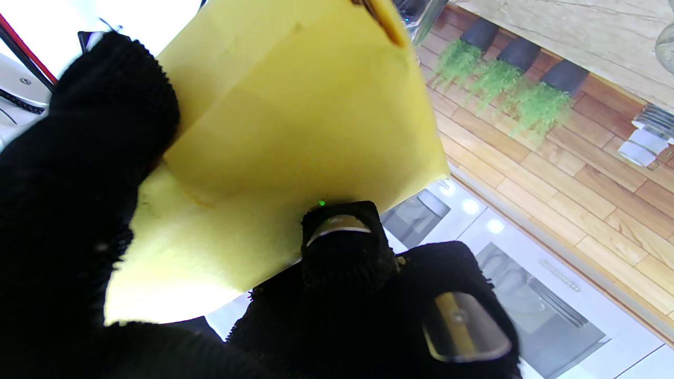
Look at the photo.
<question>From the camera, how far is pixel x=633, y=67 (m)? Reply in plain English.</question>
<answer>Approximately 0.289 metres.</answer>
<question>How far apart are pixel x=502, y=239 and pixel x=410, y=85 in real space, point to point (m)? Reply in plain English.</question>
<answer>About 0.529 metres apart.</answer>
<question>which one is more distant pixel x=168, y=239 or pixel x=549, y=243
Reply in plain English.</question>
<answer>Pixel x=549, y=243 is further.</answer>
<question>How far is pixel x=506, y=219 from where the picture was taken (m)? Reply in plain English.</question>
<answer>Close to 0.505 metres.</answer>
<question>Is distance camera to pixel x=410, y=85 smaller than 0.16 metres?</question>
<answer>yes</answer>
